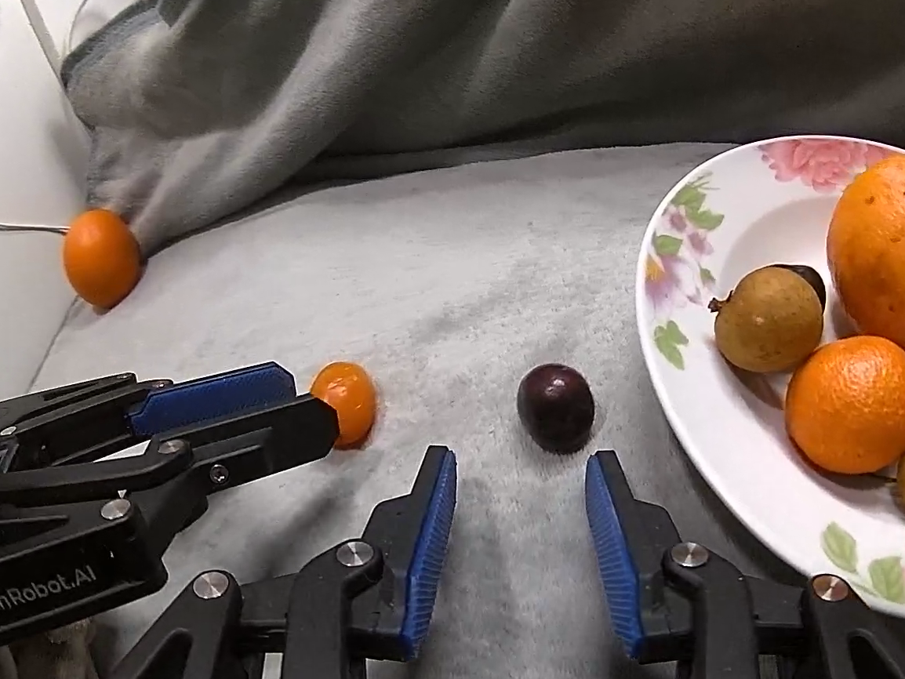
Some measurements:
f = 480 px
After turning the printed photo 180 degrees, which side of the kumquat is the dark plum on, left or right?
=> Left.
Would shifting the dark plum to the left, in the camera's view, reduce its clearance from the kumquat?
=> Yes.
